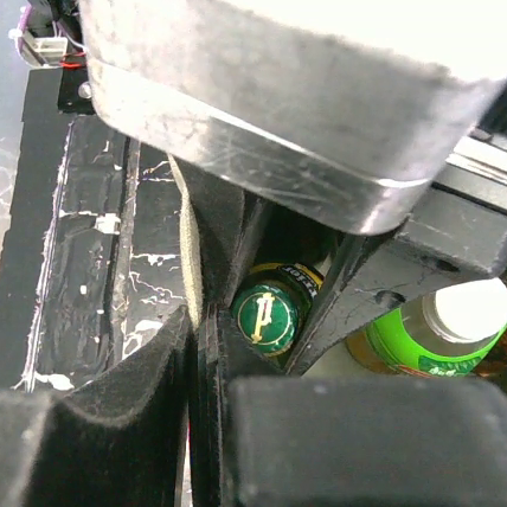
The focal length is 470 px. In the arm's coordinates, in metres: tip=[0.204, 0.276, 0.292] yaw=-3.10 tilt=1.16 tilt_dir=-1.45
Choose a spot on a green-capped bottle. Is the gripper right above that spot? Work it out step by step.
Green-capped bottle: at (275, 297)
Going straight down, the gripper lands at: (199, 312)
Offset right in the image ≈ 0.023 m
Offset up in the image ≈ 0.009 m
Image right, in the arm's axes = (cos(yaw), sin(yaw)) = (cos(-3.10), sin(-3.10)) = (-0.999, -0.042)
Image up, in the arm's axes = (-sin(yaw), cos(yaw)) = (0.042, -0.999)
Move = offset right × image right + offset up × image up = 0.023 × (-0.999, -0.042) + 0.009 × (0.042, -0.999) = (-0.023, -0.010) m
Target = tip + move = (0.204, 0.276) + (-0.023, -0.010) = (0.181, 0.266) m
Distance to move = √((-0.023)² + (-0.010)²) = 0.025 m
Lined up (within 0.02 m)? 0.025 ≥ 0.02, so no
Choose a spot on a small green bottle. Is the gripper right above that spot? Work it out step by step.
Small green bottle: at (441, 333)
Going straight down, the gripper lands at: (199, 312)
Offset right in the image ≈ 0.092 m
Offset up in the image ≈ -0.002 m
Image right, in the arm's axes = (cos(yaw), sin(yaw)) = (cos(-3.10), sin(-3.10)) = (-0.999, -0.042)
Image up, in the arm's axes = (-sin(yaw), cos(yaw)) = (0.042, -0.999)
Move = offset right × image right + offset up × image up = 0.092 × (-0.999, -0.042) + (-0.002) × (0.042, -0.999) = (-0.092, -0.002) m
Target = tip + move = (0.204, 0.276) + (-0.092, -0.002) = (0.112, 0.274) m
Distance to move = √((-0.092)² + (-0.002)²) = 0.092 m
Lined up (within 0.02 m)? 0.092 ≥ 0.02, so no
